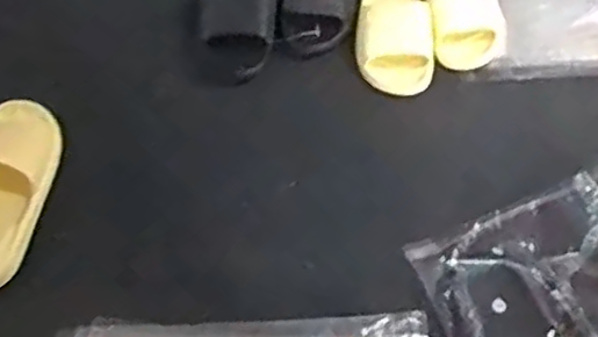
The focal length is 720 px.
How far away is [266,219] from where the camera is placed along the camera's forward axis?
97.5 cm

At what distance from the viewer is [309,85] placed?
1002mm

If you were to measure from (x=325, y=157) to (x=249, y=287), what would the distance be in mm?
200

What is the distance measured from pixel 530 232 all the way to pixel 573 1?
37.4 centimetres

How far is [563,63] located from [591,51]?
42mm

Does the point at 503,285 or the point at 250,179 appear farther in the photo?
the point at 250,179

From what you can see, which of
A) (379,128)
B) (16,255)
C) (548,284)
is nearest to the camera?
(548,284)

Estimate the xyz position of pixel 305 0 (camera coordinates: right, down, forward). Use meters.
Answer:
(0.010, -0.240, 1.024)

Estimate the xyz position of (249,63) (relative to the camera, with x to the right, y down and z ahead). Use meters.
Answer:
(-0.069, -0.146, 1.003)

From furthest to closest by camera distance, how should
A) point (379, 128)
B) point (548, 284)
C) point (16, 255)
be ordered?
point (379, 128) > point (16, 255) > point (548, 284)

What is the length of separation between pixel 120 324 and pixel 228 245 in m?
0.197

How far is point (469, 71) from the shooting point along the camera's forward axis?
973 mm

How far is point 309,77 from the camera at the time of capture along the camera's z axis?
100.4 cm

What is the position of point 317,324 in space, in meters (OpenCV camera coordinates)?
(0.021, 0.172, 0.805)

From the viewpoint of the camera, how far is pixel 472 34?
977 mm

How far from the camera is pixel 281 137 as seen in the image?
99.4cm

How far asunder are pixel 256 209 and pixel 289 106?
0.493ft

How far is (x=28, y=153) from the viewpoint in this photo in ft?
3.001

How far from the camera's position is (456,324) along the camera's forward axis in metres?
0.799

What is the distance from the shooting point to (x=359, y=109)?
983mm

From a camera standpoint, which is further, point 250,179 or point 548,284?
point 250,179

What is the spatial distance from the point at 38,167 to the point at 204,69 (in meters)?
0.253
